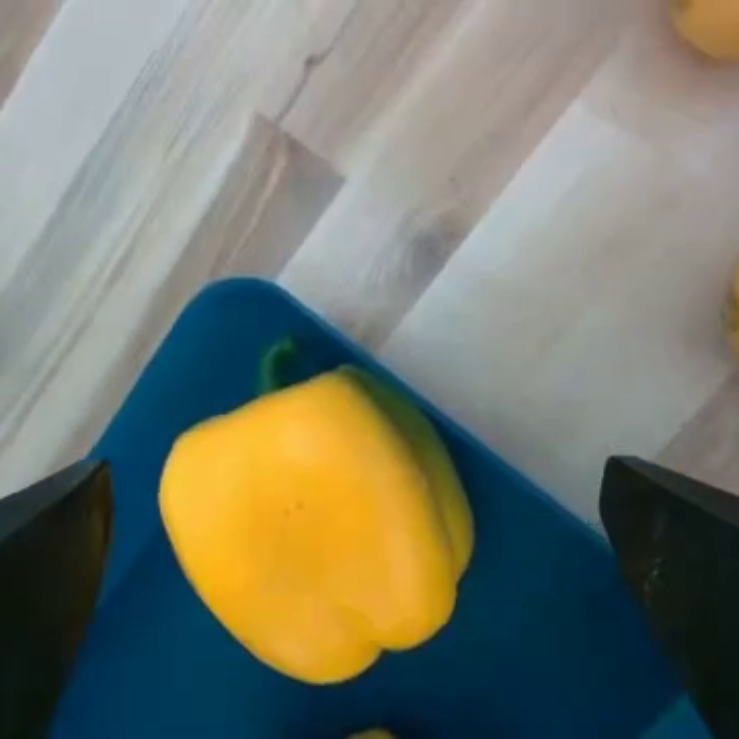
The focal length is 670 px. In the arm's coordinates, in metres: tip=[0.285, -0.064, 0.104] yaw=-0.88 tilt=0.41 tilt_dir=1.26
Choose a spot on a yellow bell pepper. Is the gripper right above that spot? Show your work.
Yellow bell pepper: at (323, 516)
Spot straight below the gripper: (389, 454)
Gap right in the picture ≈ -0.016 m
Gap up in the picture ≈ -0.016 m
Picture right, in the arm's axes = (cos(yaw), sin(yaw)) = (cos(-0.88), sin(-0.88)) = (0.637, -0.771)
Picture up, in the arm's axes = (-sin(yaw), cos(yaw)) = (0.771, 0.637)
Move = gap right × picture right + gap up × picture up = -0.016 × (0.637, -0.771) + (-0.016) × (0.771, 0.637) = (-0.023, 0.002) m
Target = tip + move = (0.285, -0.064) + (-0.023, 0.002) = (0.262, -0.062) m
Distance to move = √((-0.023)² + 0.002²) = 0.023 m
Lined up (within 0.02 m)? 0.023 ≥ 0.02, so no
